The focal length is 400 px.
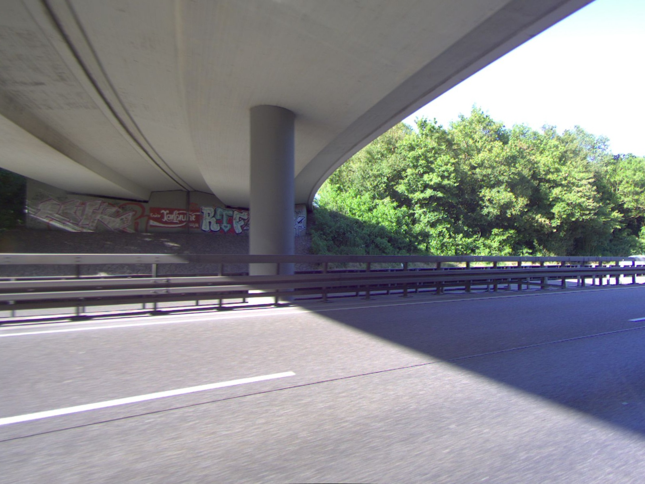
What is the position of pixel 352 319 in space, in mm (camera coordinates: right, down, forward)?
(584, 1428, 7606)

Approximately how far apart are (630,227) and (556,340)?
70.2m

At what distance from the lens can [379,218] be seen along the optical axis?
33.6 meters

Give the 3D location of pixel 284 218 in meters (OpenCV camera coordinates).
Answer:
(-0.98, -0.60, 10.50)

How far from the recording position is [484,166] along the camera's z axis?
121ft

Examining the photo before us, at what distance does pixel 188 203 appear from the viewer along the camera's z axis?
3008 cm

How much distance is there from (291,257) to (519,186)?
35921 mm

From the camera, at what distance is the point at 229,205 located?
31756 millimetres

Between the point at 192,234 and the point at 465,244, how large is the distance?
24.6 m

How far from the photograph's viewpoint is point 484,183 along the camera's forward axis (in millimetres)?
39279

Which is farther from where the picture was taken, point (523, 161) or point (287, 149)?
point (523, 161)

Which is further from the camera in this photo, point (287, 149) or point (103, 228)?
point (103, 228)

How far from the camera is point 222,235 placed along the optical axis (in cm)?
3009

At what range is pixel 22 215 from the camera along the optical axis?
1024 inches

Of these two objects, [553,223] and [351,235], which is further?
[553,223]

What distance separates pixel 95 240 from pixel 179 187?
687 cm

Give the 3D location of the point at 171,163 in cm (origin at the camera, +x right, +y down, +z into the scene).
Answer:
(-837, -419, 2230)

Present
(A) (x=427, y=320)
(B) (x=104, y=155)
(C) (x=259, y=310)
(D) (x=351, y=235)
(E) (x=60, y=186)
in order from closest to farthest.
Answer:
1. (A) (x=427, y=320)
2. (C) (x=259, y=310)
3. (B) (x=104, y=155)
4. (E) (x=60, y=186)
5. (D) (x=351, y=235)

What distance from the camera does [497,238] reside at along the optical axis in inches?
1626

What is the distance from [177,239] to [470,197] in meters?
29.4

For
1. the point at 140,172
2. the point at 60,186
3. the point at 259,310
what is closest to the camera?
the point at 259,310

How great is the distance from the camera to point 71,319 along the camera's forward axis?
7136mm

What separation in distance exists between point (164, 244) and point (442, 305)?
22.3 metres
